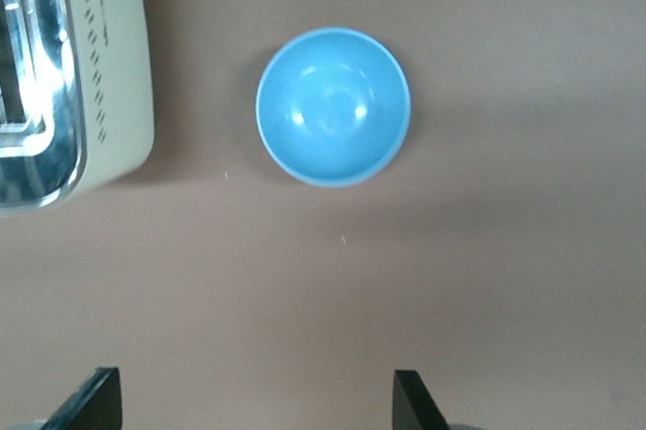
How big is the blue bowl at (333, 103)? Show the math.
Physical span ≈ 13.9 cm
Edges: (298, 37), (368, 177)
Apparent span = √((368 − 298)² + (177 − 37)²) = 157 px
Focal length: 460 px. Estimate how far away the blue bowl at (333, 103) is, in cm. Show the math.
Distance from the camera = focal length × physical span / apparent span = 460 × 13.9 / 157 = 40.7 cm
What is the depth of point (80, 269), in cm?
51.0
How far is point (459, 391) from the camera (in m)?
0.54
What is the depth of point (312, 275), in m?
0.51
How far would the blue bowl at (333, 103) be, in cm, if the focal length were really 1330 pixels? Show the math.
Distance from the camera = focal length × physical span / apparent span = 1330 × 13.9 / 157 = 117.8 cm
